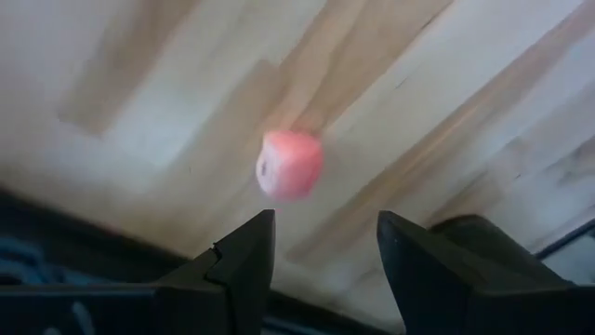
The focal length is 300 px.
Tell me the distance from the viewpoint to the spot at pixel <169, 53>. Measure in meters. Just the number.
0.120
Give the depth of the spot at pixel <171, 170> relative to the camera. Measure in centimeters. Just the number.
14.6
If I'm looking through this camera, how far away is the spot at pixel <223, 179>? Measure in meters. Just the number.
0.158
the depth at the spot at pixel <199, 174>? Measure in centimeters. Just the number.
15.2
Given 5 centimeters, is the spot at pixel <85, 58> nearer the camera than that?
no
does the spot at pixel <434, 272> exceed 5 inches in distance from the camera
no
